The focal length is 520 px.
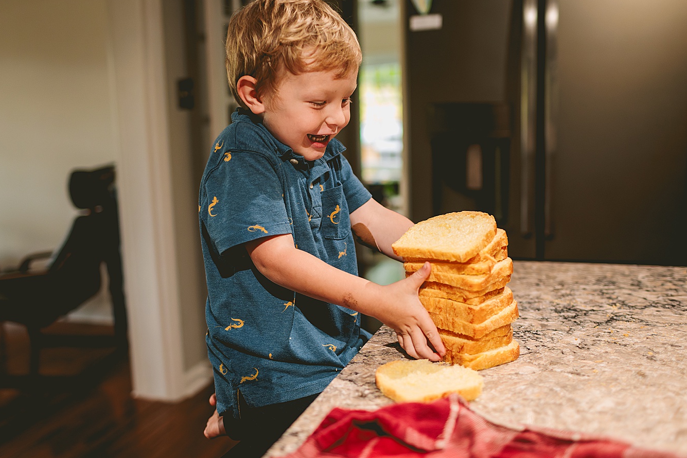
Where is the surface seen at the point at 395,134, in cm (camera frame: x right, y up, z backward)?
(86, 156, -856)

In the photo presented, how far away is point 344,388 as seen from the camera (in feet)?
2.38

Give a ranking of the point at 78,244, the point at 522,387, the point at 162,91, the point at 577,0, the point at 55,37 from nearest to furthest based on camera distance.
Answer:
the point at 522,387 < the point at 577,0 < the point at 162,91 < the point at 78,244 < the point at 55,37

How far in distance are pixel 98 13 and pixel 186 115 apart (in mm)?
1902

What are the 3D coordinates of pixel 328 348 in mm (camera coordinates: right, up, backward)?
(-29, -228, -999)

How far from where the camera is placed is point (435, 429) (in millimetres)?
594

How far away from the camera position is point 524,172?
2.29 meters

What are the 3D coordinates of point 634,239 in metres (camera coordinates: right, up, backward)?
(1.26, -0.04, -2.25)

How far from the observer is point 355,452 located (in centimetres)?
56

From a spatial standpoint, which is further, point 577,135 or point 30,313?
point 30,313

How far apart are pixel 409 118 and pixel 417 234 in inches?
64.1

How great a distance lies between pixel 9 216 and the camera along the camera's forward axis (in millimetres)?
4448

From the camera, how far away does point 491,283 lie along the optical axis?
2.61 feet

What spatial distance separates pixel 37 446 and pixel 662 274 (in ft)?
8.48

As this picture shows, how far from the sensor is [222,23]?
2.76m

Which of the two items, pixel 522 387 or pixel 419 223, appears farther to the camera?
pixel 419 223

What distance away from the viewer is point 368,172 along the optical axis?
8.70m

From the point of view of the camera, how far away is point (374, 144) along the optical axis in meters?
8.66

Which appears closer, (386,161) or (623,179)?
(623,179)

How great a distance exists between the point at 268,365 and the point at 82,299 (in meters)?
2.77

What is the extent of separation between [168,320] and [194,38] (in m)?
1.49

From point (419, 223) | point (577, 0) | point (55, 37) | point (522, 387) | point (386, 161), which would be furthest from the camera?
point (386, 161)

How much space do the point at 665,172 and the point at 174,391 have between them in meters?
2.60
